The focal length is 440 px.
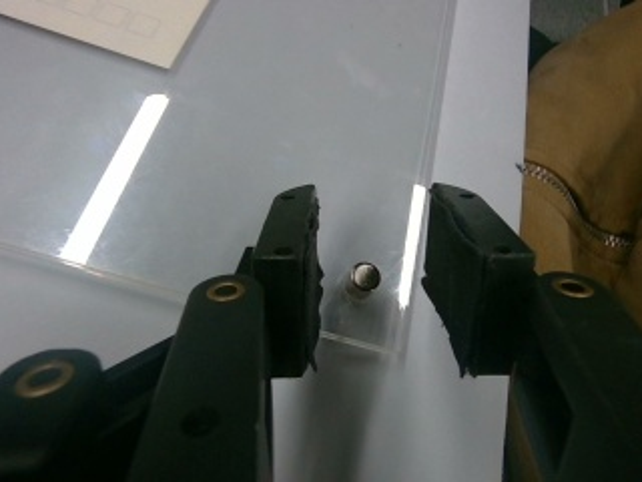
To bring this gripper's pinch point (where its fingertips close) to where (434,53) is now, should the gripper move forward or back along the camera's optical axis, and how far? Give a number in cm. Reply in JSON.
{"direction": "forward", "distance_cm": 5.9}

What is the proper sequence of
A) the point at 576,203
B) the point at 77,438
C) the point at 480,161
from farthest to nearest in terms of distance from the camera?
the point at 576,203
the point at 480,161
the point at 77,438

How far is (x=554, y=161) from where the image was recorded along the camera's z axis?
180mm

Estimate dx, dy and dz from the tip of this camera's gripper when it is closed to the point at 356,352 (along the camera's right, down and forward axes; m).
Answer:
(-0.006, 0.026, 0.014)

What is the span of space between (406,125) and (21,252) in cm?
12.7

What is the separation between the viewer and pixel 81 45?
0.149m

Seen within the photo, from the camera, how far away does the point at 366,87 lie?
0.529 ft

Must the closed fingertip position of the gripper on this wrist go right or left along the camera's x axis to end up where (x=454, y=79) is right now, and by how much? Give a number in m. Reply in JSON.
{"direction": "right", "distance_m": 0.036}

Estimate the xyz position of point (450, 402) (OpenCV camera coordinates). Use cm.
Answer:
(3.7, 4.6, 12.2)

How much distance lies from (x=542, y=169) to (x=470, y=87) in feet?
0.156

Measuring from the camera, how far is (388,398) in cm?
12.1

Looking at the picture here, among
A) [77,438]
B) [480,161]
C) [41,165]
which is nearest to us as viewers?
[77,438]

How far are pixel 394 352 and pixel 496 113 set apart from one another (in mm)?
97

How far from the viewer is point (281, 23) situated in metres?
0.166

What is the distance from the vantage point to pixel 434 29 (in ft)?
0.576

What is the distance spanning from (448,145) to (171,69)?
0.101 meters

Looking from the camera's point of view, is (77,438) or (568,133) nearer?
(77,438)

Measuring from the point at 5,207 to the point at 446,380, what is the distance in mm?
135

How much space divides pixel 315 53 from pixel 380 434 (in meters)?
0.133

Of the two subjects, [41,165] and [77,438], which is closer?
[77,438]

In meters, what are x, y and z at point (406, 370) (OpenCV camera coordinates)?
(0.025, 0.037, 0.125)

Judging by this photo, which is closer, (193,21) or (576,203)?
(193,21)

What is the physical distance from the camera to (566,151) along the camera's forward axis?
0.599 ft

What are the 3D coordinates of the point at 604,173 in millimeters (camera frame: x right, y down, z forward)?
(130, -31, 191)

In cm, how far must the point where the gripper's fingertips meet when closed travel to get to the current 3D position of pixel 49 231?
9.4

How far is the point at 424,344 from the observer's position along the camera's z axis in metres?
0.128

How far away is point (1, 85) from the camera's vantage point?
0.138 meters
